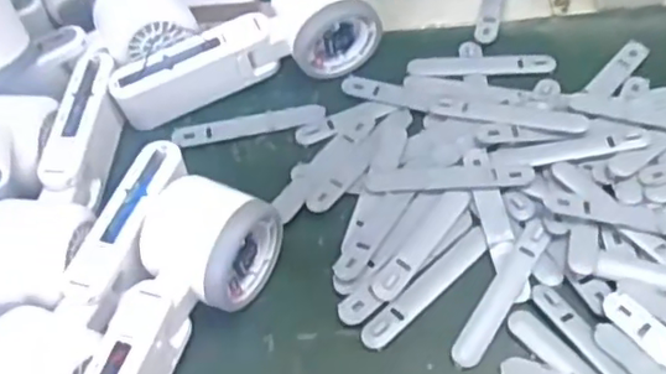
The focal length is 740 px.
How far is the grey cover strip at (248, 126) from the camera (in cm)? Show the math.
Opposite edges: (171, 140), (325, 111)
Physical size: about 9.9 cm
Size in pixels = sqrt((325 - 171)^2 + (140 - 111)^2) = 157 px
Depth = focal length * physical size / size in pixels = 740 * 9.9 / 157 = 46.7 cm
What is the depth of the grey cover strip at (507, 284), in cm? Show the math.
Opposite edges: (544, 226), (458, 366)
Physical size: about 8.6 cm
Size in pixels = sqrt((544 - 458)^2 + (366 - 226)^2) = 164 px
Depth = focal length * physical size / size in pixels = 740 * 8.6 / 164 = 38.8 cm
